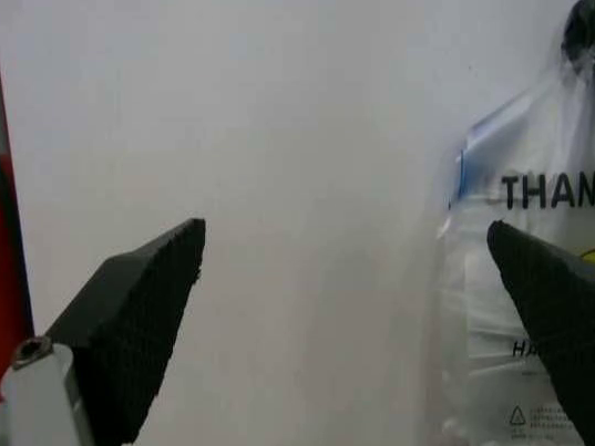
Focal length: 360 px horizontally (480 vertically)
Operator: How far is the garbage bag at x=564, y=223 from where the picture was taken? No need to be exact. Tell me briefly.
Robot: Approximately 41 cm.
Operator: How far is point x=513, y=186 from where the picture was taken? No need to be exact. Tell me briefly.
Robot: Approximately 41 cm.
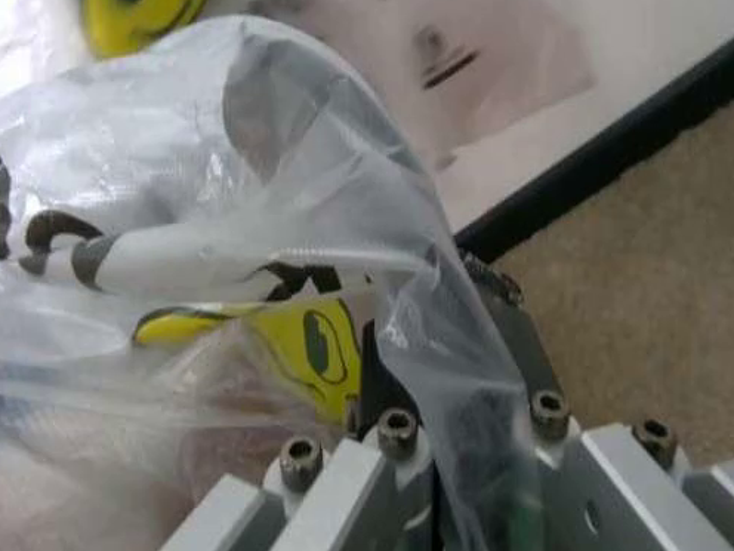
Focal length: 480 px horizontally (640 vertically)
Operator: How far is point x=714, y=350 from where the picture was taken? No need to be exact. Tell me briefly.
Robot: Approximately 37 cm.
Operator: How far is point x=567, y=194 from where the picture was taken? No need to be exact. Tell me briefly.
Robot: Approximately 49 cm.
